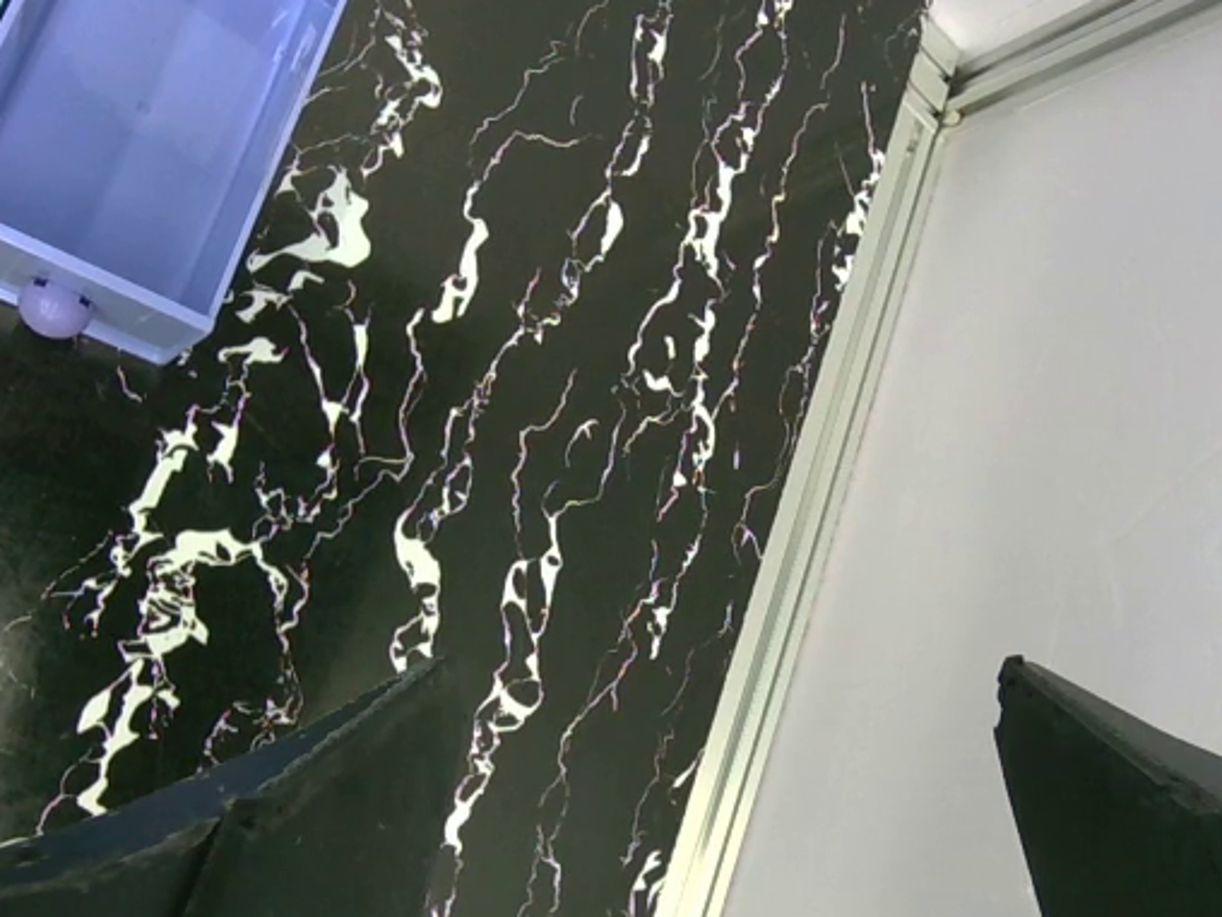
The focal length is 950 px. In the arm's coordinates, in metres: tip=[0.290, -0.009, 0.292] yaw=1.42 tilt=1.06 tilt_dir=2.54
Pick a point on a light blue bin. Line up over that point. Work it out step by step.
Light blue bin: at (133, 99)
Spot straight below the gripper: (293, 627)
Offset right in the picture ~ -0.057 m
Offset up in the picture ~ 0.192 m
Picture right, in the arm's axes = (cos(yaw), sin(yaw)) = (cos(1.42), sin(1.42)) = (0.150, 0.989)
Picture up, in the arm's axes = (-sin(yaw), cos(yaw)) = (-0.989, 0.150)
Move = offset right * picture right + offset up * picture up = -0.057 * (0.150, 0.989) + 0.192 * (-0.989, 0.150) = (-0.198, -0.028) m
Goal = tip + move = (0.290, -0.009) + (-0.198, -0.028) = (0.092, -0.037) m
Distance to move = sqrt((-0.198)**2 + (-0.028)**2) = 0.200 m
Lined up to begin with (within 0.02 m)? 0.200 >= 0.02, so no
